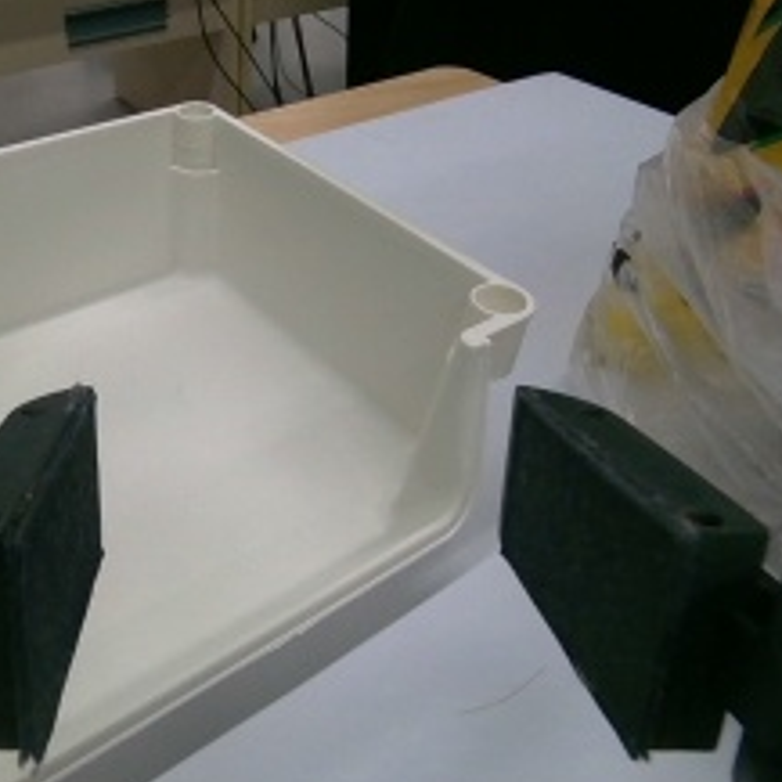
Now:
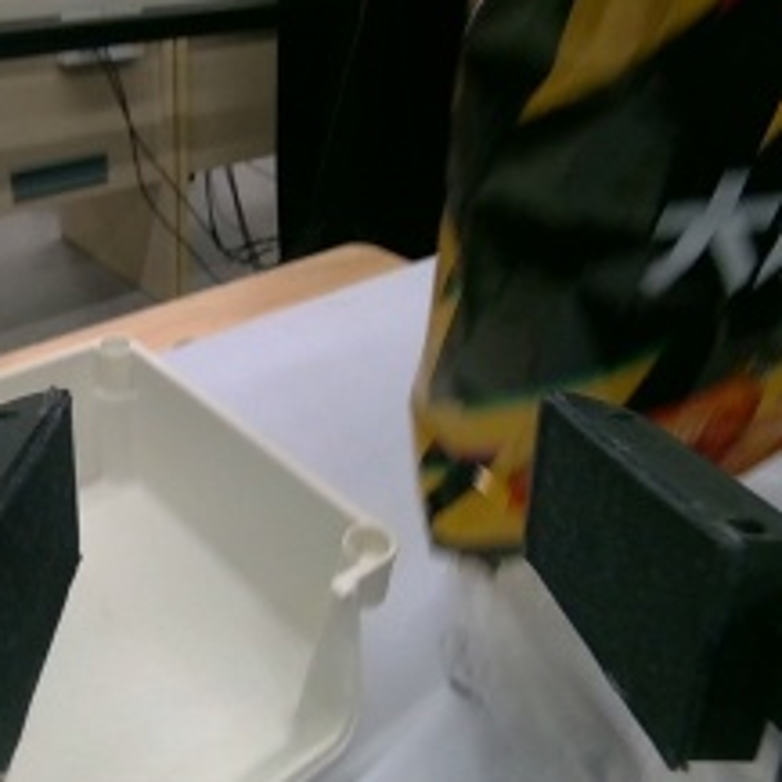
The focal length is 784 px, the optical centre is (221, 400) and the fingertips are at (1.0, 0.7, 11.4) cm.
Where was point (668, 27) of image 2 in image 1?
out of view
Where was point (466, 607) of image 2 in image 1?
[598, 394]
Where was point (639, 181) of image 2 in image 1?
out of view
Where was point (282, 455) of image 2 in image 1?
[396, 218]
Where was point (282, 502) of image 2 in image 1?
[391, 271]
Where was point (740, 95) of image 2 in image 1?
out of view
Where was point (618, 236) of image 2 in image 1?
out of view
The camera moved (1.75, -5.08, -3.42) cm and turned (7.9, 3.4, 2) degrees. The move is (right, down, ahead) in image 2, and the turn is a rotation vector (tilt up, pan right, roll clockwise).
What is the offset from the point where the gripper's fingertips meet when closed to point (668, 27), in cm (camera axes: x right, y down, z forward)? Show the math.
In image 1: out of view, so can't triangulate
Estimated depth ≈ 13.4 cm
Right of the camera = (x - centre x) * depth / focal length = (668 - 221) * 13.4 / 784 = 7.6 cm
Down from the camera = (y - centre y) * depth / focal length = (27 - 400) * 13.4 / 784 = -6.4 cm
Offset = (right, down, depth) - fingertips = (7.6, -6.4, 13.4) - (1.0, 0.7, 11.4) = (6.6, -7.1, 2.0) cm
Would closing now pinch that exact spot? no
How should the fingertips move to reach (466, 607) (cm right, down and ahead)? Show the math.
In image 1: (598, 394)
Lens distortion: small
With the camera's turn undone = (598, 394) rotated by (-7.9, -3.4, -2) degrees = (546, 489)
Parallax in y = 489 - 607 = -118 px
Pixels from centre = 489 - 400 = 89 px
Depth = (focal length * move down - pixels from centre * move ahead) / parallax = (784 * (-5.08) - 89 * (-3.42)) / (-118) = (-3982.72 - (-304.38)) / (-118) = -3678.34 / (-118) = 31.2 cm
Right of the camera = (x - centre x) * depth / focal length = (466 - 221) * 31.2 / 784 = 9.8 cm
Down from the camera = (y - centre y) * depth / focal length = (607 - 400) * 31.2 / 784 = 8.2 cm
Offset = (right, down, depth) - fingertips = (9.8, 8.2, 31.2) - (1.0, 0.7, 11.4) = (8.8, 7.5, 19.8) cm
Would closing now pinch that exact spot? no
